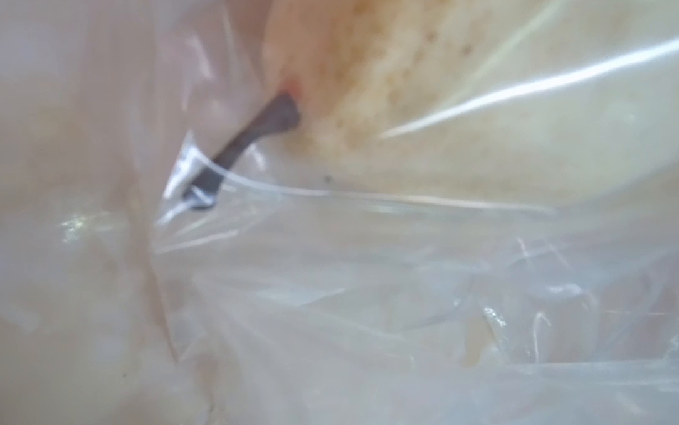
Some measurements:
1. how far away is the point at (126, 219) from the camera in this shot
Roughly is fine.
Approx. 72 mm
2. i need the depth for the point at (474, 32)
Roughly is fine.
Approx. 59 mm
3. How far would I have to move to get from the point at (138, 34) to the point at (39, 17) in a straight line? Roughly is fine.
Approx. 17 mm
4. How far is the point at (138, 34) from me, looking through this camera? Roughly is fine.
Approx. 75 mm
